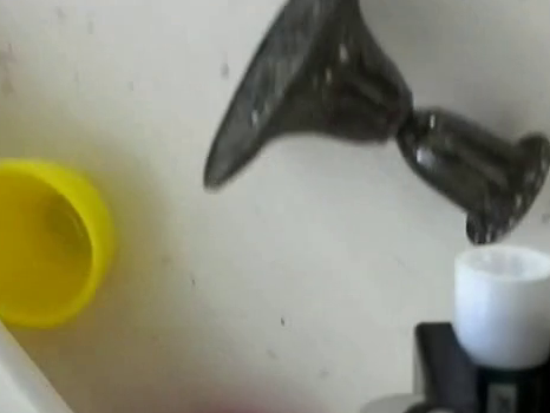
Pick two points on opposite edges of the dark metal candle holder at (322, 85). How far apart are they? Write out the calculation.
Physical size ≈ 9.8 cm
Edges: (267, 33), (543, 179)
Apparent size = sqrt((543 - 267)^2 + (179 - 33)^2) = 312 px
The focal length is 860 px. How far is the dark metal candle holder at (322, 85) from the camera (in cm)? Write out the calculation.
Distance from the camera = focal length * physical size / apparent size = 860 * 9.8 / 312 = 27.0 cm
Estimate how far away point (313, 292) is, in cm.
32.9
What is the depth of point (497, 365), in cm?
15.6
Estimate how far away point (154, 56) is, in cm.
31.1
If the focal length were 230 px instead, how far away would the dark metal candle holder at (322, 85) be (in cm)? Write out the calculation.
Distance from the camera = focal length * physical size / apparent size = 230 * 9.8 / 312 = 7.2 cm
